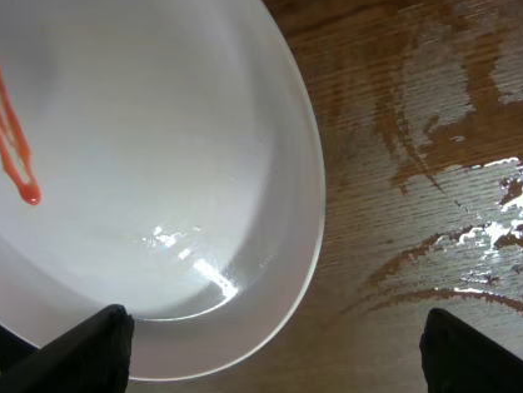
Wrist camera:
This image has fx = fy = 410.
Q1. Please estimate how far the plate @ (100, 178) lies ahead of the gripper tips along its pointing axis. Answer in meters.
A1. 0.085 m

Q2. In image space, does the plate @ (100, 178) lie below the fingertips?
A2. no

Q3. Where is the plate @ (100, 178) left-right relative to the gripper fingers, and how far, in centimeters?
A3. 7.4 cm to the left

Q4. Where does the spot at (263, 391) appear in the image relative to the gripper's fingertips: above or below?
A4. below

